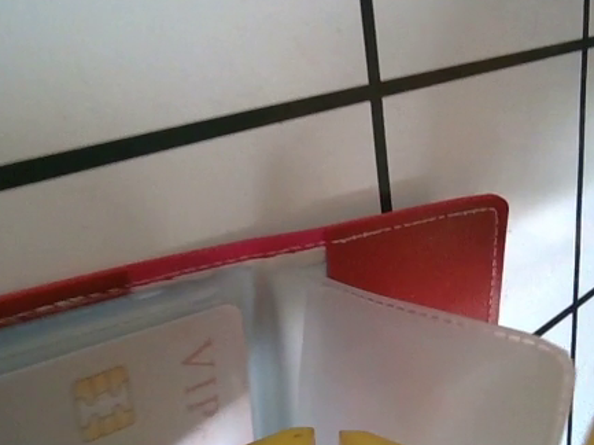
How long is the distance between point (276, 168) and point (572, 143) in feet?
0.41

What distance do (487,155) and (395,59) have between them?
48mm

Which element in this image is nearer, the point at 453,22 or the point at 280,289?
the point at 280,289

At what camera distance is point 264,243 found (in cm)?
11.5

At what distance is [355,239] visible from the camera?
0.409 ft

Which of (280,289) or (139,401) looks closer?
(139,401)

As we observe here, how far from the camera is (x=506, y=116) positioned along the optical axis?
163 mm

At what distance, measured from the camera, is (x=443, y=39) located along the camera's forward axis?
0.462ft

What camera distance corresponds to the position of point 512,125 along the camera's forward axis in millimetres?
165

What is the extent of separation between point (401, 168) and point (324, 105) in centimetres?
3.0

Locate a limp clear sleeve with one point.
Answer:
[432,379]

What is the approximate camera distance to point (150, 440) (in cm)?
9.6

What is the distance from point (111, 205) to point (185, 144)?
0.058ft

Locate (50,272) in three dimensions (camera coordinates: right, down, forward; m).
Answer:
(-0.042, 0.009, 0.093)

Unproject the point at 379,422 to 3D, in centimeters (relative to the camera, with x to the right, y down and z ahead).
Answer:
(1.7, 4.1, 10.8)

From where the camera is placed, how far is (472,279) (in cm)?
14.8

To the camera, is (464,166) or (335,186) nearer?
(335,186)

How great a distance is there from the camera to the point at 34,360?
83 millimetres
